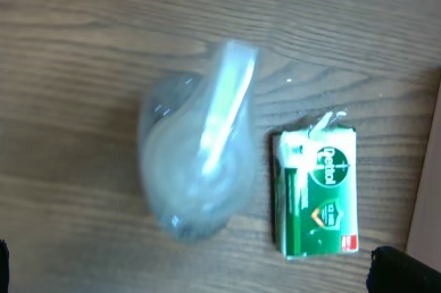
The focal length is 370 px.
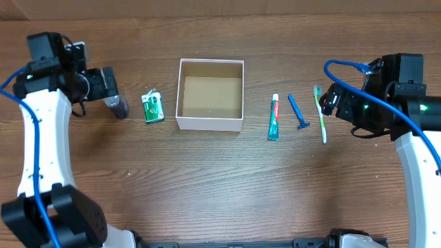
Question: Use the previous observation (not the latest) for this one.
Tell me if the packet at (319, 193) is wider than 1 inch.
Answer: yes

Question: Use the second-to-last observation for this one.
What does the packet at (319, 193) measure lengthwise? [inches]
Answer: 4

